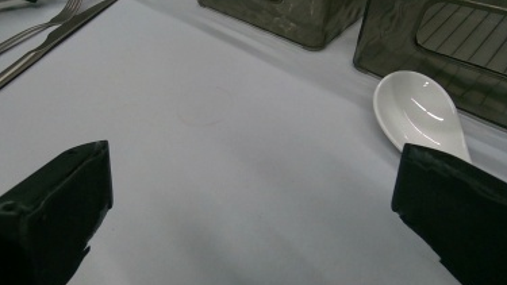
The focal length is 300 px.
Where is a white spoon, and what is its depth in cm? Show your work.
Location: (415, 110)
Opposite edges: (373, 105), (458, 120)
Size in pixels = sqrt((458 - 373)^2 + (120 - 105)^2) = 86 px
Actual size: about 4.4 cm
Distance from the camera = focal length * actual size / size in pixels = 300 * 4.4 / 86 = 15.3 cm
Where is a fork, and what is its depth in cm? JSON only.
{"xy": [69, 10], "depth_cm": 32.9}
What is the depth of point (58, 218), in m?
0.061
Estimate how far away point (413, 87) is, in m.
0.167
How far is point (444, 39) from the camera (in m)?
0.216
